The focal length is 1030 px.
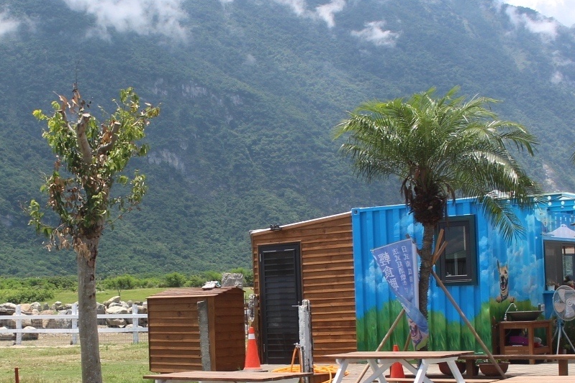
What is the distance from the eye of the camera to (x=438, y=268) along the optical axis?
18357 mm

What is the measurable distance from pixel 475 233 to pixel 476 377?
388 centimetres

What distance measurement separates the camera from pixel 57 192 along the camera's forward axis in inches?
458

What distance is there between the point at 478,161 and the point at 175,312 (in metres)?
5.81

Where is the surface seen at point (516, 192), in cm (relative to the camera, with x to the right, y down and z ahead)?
(324, 4, 1524)

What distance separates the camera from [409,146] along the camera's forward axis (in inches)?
577

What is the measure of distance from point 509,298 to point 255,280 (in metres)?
5.14

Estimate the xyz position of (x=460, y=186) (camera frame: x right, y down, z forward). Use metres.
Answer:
(2.41, -0.05, 14.93)

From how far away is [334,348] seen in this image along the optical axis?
1903 centimetres

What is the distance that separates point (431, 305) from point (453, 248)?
105 cm

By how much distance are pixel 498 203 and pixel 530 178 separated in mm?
968

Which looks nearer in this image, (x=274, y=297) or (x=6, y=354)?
(x=274, y=297)

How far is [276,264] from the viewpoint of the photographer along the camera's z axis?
19974 millimetres

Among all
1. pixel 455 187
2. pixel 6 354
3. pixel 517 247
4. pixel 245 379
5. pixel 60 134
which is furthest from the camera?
pixel 6 354

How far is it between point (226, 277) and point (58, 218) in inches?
588

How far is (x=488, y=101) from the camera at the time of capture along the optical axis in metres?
16.2

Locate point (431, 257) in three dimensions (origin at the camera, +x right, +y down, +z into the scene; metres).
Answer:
(1.95, 0.92, 14.38)

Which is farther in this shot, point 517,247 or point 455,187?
point 517,247

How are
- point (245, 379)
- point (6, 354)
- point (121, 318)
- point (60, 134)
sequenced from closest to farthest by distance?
point (245, 379)
point (60, 134)
point (6, 354)
point (121, 318)

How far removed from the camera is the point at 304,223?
793 inches

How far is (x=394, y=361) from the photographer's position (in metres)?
12.2

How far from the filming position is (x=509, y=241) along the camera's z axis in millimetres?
17761

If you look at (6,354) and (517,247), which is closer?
(517,247)
